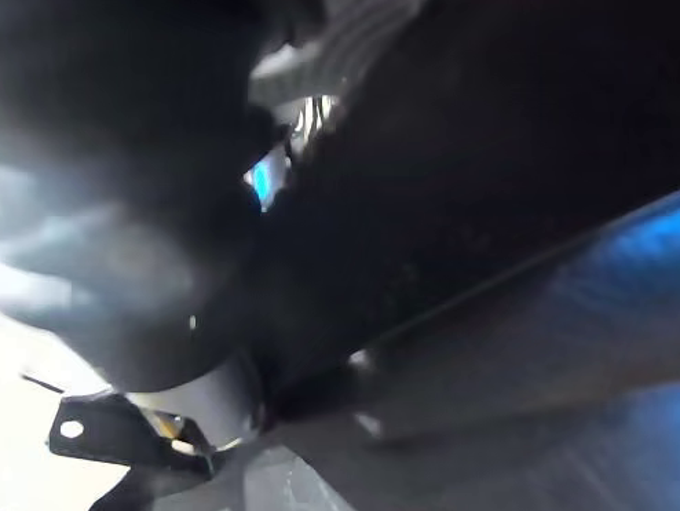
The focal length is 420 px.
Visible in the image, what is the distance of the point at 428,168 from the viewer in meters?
0.103

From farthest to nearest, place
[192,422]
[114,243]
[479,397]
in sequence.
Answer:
1. [192,422]
2. [479,397]
3. [114,243]

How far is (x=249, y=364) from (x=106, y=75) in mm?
69

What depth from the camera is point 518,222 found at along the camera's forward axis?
0.085 metres

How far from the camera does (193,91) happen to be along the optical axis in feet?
0.174

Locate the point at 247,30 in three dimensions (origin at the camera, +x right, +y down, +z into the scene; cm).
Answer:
(-1.1, -2.7, 5.3)

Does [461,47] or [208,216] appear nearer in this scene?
[208,216]

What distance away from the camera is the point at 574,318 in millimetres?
74

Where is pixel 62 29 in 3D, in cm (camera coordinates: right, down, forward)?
(-3.0, -2.4, 4.5)

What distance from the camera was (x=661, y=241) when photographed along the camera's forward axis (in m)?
0.069

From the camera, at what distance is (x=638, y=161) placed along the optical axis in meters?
0.072

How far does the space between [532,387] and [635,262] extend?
0.027 metres

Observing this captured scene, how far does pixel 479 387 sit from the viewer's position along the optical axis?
0.082m

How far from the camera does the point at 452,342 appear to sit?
0.088 meters

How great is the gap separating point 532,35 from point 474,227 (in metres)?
0.037

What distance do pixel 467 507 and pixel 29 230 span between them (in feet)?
0.294

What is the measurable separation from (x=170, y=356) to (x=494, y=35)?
0.293 feet

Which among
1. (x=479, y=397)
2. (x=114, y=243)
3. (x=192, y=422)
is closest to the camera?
(x=114, y=243)

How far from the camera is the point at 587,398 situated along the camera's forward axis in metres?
0.070

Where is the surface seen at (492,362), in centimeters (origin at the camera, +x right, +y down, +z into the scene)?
(3.0, 2.1, 8.1)

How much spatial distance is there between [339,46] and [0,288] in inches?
3.77

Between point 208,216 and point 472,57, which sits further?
point 472,57

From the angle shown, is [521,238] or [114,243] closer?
[114,243]
